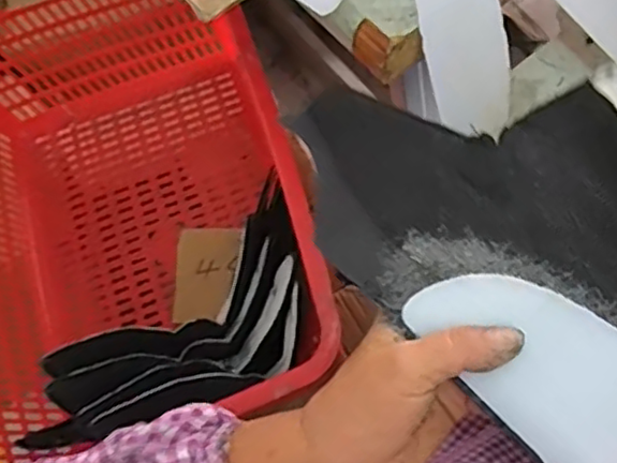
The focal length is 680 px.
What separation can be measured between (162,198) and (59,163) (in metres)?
0.158

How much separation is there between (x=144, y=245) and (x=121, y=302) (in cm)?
7.7

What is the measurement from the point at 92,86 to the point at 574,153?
820 mm

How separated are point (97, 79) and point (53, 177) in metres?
0.147

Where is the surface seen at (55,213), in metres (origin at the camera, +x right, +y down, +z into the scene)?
(-0.322, -0.024, 1.000)

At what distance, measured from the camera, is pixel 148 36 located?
96.9cm

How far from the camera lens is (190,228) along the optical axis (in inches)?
37.21

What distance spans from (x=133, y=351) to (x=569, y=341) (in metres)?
0.479

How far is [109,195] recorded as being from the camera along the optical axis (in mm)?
988

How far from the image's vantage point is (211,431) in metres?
0.355

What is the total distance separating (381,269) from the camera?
1.088 ft

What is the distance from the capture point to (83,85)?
102.2cm

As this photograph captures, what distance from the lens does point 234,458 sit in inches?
13.29

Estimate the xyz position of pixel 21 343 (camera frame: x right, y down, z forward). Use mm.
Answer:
(-320, 131, 886)

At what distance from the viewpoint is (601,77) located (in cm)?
37.8

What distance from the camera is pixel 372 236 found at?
0.339m

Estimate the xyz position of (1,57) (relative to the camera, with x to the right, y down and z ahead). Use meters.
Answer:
(-0.367, -0.219, 0.948)
